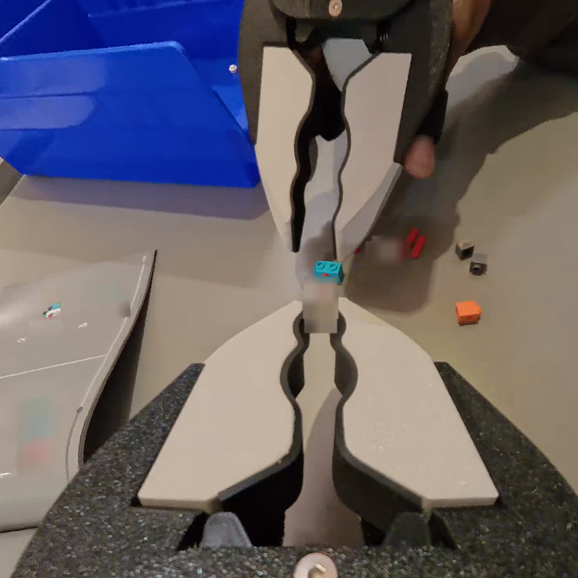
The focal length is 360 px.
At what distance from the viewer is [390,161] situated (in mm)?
168

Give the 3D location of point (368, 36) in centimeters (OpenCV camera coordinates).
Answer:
(3.4, -10.4, 16.3)

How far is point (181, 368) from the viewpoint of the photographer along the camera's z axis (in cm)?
21.6

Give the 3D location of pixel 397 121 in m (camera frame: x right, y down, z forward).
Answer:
(0.048, -0.071, 0.164)

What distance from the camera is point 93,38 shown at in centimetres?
45.8

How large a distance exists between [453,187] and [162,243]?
0.21 meters

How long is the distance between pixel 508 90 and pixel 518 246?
0.485 feet

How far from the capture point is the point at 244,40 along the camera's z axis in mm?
186

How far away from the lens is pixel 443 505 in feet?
0.19

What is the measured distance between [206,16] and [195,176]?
201mm

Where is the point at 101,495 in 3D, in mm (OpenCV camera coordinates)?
(-33, 37, 63)

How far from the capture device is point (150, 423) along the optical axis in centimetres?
7.8

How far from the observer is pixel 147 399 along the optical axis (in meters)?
0.21

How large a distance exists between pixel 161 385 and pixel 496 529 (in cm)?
19.5

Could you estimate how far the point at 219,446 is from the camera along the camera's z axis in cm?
7.1

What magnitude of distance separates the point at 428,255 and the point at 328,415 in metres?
0.11

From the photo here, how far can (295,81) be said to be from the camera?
179 mm
